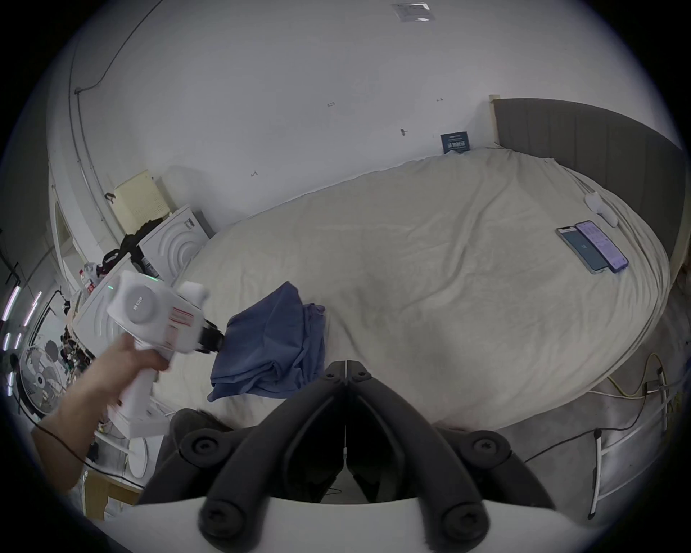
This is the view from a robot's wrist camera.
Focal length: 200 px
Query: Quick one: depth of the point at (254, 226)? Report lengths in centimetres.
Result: 98.9 cm.
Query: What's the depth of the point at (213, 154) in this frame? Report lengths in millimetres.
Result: Estimated at 1088 mm.
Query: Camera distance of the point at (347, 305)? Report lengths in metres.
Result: 0.364 m from the camera.
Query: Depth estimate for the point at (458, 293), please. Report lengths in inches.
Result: The camera is 11.6 in from the point at (458, 293).
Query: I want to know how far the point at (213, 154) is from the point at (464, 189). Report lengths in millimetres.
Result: It's about 1546 mm.
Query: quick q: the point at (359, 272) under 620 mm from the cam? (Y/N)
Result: Y
